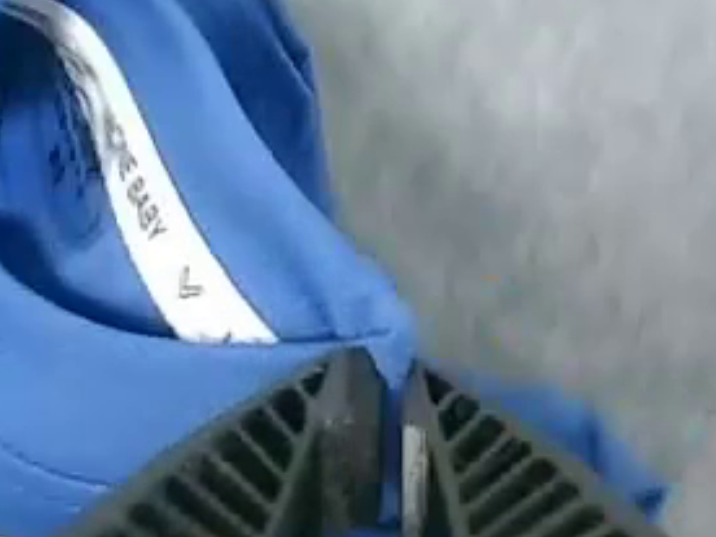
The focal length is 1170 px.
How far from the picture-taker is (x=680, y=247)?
12.81 inches

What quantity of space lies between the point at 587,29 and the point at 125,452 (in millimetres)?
213

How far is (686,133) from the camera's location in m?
0.331

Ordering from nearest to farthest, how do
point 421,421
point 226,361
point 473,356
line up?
point 421,421 → point 226,361 → point 473,356

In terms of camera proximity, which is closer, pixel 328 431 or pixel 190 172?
pixel 328 431

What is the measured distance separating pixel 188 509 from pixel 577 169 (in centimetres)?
23.2

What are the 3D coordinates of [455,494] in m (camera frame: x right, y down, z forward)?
(0.009, 0.020, 0.107)

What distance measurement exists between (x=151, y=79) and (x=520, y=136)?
0.171 m

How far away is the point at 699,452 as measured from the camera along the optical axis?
318 millimetres

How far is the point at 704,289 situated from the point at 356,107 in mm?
112

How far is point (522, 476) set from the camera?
4.29 inches

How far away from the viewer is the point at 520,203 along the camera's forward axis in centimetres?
31.4

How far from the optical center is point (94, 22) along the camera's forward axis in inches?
6.48

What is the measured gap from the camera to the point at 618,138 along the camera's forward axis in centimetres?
32.5

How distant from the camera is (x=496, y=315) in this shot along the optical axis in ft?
1.012

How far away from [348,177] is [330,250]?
15.0cm

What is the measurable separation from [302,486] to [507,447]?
20 millimetres

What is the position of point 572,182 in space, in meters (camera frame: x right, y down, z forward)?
(0.059, -0.024, 0.319)

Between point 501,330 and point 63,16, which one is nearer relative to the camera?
point 63,16

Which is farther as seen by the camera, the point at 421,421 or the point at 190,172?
the point at 190,172

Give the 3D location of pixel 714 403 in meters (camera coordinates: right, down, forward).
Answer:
(0.099, 0.038, 0.321)

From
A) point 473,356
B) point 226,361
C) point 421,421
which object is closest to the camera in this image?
point 421,421

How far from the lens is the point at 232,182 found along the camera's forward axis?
6.29 inches
